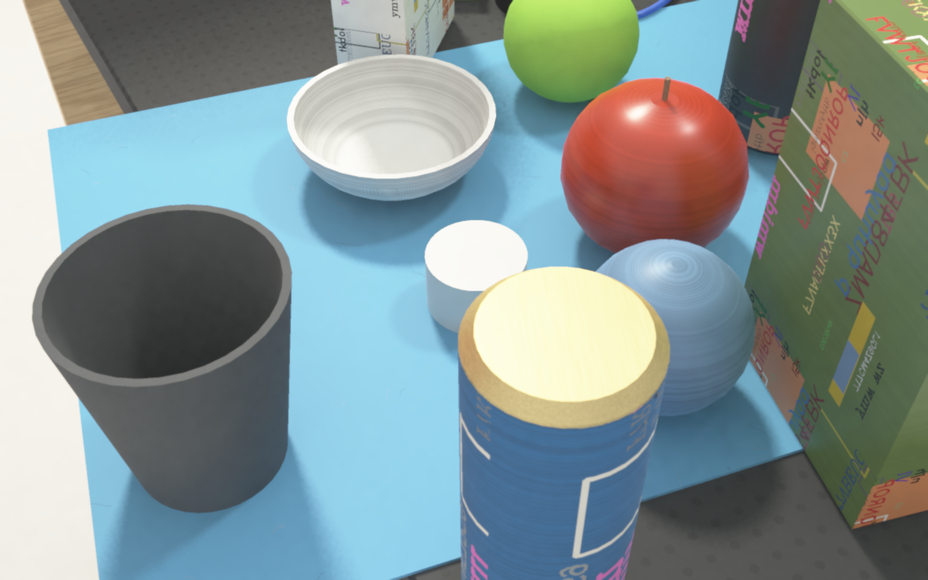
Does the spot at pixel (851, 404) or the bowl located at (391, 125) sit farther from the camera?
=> The bowl located at (391, 125).
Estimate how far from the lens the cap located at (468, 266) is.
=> ~42.7 cm.
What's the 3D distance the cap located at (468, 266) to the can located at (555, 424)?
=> ~19.0 cm.
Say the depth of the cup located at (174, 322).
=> ~38.8 cm.
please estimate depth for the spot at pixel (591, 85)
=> ~52.3 cm.
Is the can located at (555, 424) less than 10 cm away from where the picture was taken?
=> Nope.
